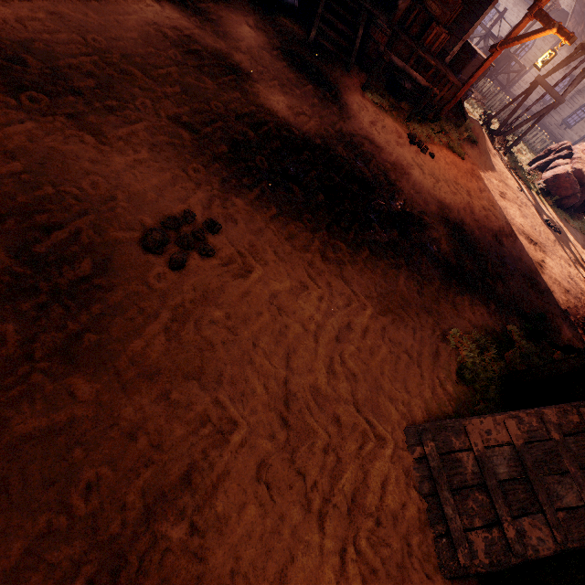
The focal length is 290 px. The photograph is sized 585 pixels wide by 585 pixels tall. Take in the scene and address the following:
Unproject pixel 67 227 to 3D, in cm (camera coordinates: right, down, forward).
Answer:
(-166, -48, 216)

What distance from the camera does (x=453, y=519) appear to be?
2.46 m

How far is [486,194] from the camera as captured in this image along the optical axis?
845 centimetres

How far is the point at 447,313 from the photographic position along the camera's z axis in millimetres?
4199

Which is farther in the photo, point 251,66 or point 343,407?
point 251,66

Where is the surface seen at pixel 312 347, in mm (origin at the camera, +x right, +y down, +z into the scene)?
(183, 516, 2729)

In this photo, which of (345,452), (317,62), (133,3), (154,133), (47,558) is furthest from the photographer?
(317,62)

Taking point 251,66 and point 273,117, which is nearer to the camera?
point 273,117

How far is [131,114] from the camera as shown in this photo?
303cm

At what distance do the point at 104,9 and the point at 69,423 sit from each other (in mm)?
4880

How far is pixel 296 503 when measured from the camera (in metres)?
2.02

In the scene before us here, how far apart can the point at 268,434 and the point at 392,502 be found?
1184mm

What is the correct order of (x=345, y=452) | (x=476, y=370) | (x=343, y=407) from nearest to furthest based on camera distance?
(x=345, y=452)
(x=343, y=407)
(x=476, y=370)

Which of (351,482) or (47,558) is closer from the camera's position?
(47,558)

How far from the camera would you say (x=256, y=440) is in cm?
209

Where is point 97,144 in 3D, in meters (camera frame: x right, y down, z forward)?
(-1.76, -1.33, 2.63)

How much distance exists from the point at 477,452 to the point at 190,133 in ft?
14.6

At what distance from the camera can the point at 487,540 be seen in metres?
2.43

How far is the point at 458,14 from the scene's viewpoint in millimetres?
9203

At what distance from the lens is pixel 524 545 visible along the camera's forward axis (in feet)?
7.99

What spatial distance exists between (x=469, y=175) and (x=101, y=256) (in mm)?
9550

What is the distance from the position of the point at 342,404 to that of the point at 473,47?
13671mm

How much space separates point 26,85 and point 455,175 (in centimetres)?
863
